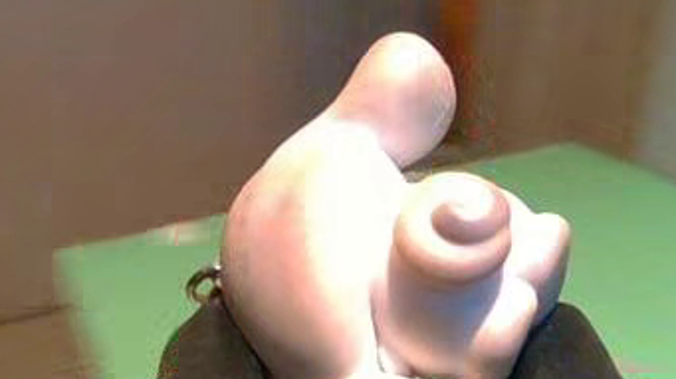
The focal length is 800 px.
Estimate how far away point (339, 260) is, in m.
0.078
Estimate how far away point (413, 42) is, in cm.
9.5
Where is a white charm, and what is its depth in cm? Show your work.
Location: (369, 278)
Opposite edges: (272, 153), (506, 374)
Apparent size = sqrt((506 - 272)^2 + (374 - 153)^2) = 322 px
Real size: about 3.4 cm
Distance from the camera = focal length * real size / apparent size = 800 * 3.4 / 322 = 8.4 cm
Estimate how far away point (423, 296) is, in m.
0.077
